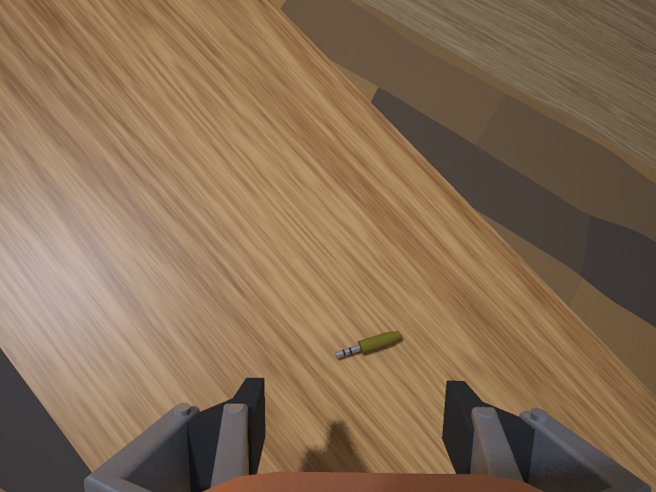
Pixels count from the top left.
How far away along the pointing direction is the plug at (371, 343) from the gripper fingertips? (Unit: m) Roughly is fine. 0.08m.
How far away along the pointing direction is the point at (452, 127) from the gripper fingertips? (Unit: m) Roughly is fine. 0.16m.
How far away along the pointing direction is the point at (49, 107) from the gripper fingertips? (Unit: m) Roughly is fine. 0.13m.
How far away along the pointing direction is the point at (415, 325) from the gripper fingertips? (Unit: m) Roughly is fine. 0.10m.
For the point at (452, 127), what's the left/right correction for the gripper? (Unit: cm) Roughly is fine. 7cm to the right.
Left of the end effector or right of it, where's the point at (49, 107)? Left.
